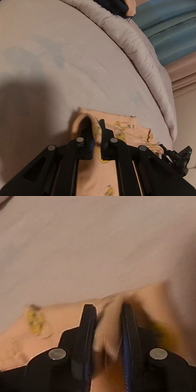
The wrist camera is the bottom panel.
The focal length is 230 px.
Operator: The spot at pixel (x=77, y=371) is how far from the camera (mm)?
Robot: 77 millimeters, roughly.
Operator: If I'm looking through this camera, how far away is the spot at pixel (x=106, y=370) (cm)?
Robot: About 11.7 centimeters.
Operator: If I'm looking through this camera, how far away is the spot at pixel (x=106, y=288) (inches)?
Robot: It's 6.0 inches away.
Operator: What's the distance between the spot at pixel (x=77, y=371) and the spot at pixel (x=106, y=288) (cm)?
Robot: Straight line: 8.2 centimeters.
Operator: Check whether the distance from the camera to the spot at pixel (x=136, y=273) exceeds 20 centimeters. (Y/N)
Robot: N
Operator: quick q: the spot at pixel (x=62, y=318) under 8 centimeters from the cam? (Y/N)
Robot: N
